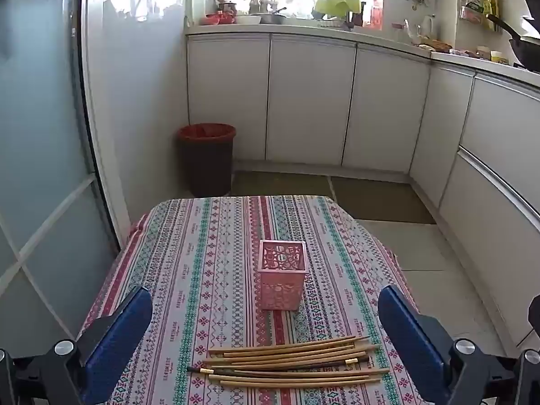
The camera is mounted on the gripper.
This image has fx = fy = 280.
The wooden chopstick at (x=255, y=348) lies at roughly sixteen inches from the camera.
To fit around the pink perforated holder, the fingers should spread three inches.
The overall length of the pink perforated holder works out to five inches.
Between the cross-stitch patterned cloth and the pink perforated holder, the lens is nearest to the pink perforated holder.
